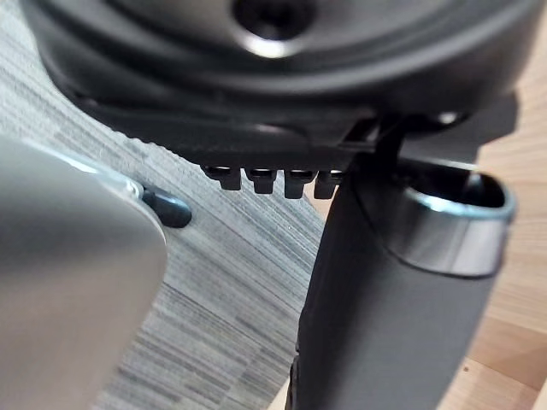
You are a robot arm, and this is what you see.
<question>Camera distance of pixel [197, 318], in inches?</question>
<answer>about 23 inches</answer>
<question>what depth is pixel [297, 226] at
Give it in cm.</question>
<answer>about 66 centimetres</answer>
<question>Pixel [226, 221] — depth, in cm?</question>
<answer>about 60 centimetres</answer>
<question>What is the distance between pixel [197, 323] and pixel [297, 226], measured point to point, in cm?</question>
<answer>about 33 centimetres</answer>
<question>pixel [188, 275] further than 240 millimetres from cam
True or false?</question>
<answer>true</answer>
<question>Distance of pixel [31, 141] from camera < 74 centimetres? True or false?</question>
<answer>true</answer>
